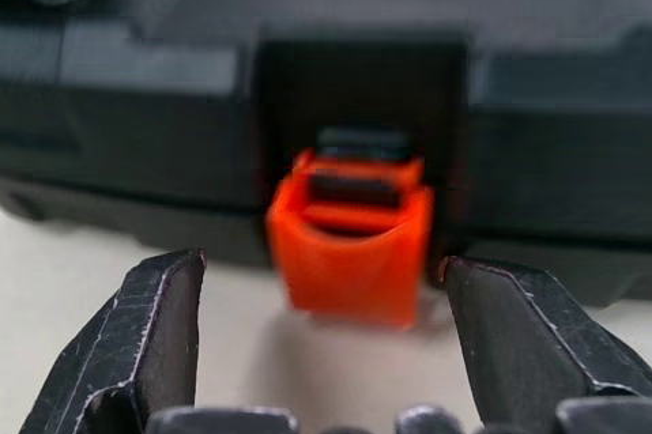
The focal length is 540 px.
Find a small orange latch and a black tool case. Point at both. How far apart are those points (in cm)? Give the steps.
Small orange latch: at (350, 242), depth: about 9.5 cm
Black tool case: at (549, 65), depth: about 7.7 cm
Offset in the image plane: about 3.7 cm
Depth offset = 9.5 - 7.7 = 1.8 cm
Straight-line distance = sqrt(offset in the image plane^2 + depth offset^2) = sqrt(3.7^2 + 1.8^2) = 4.1 cm
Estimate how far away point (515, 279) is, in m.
0.083
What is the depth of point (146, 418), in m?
0.063
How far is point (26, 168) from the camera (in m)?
0.126
